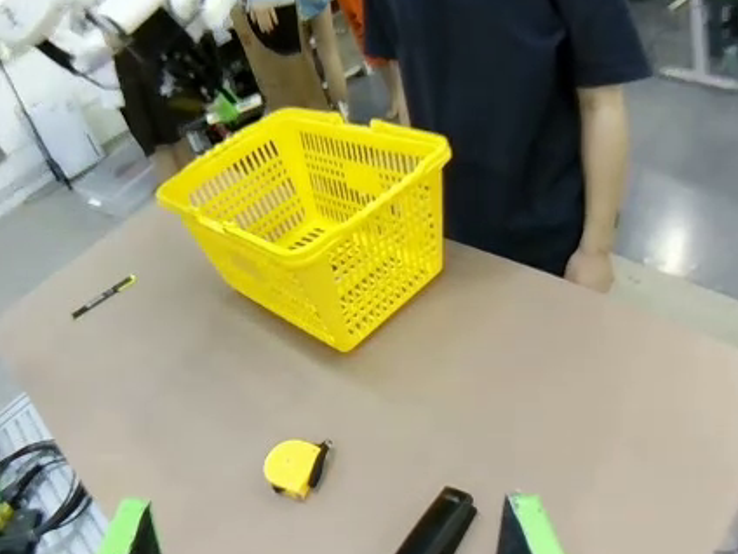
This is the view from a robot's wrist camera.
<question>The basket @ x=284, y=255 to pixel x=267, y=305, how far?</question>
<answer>Approximately 9.1 in</answer>
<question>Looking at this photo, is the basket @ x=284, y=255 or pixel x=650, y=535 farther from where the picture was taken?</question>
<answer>The basket @ x=284, y=255</answer>
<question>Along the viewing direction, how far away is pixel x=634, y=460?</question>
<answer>Approximately 22.2 in</answer>
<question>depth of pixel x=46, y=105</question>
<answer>Approximately 145.6 in</answer>
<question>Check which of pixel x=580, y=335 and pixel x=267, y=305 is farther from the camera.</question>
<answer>Pixel x=267, y=305</answer>
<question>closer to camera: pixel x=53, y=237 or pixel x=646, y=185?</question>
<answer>Pixel x=646, y=185</answer>
